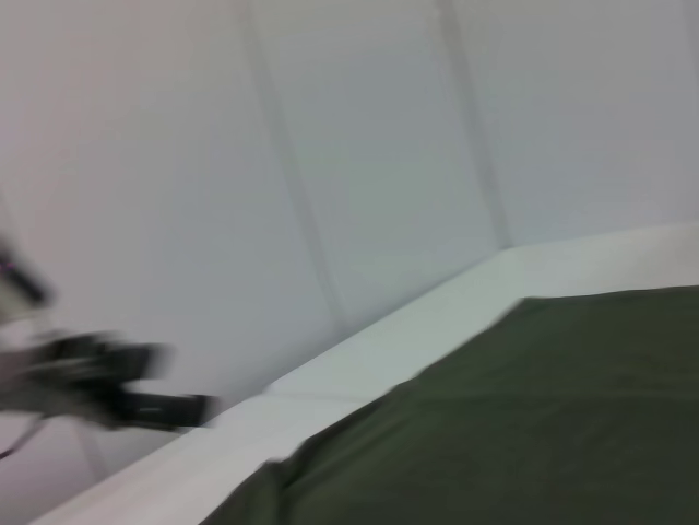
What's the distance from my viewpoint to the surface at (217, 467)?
Roughly 70.0 cm from the viewpoint.

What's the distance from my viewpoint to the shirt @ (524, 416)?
Roughly 55.5 cm from the viewpoint.

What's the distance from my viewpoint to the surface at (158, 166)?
Roughly 92.1 cm from the viewpoint.

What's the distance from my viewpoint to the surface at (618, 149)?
Roughly 107.1 cm from the viewpoint.

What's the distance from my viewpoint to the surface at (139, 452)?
Roughly 87.7 cm from the viewpoint.

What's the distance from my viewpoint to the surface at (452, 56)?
Roughly 122.9 cm from the viewpoint.

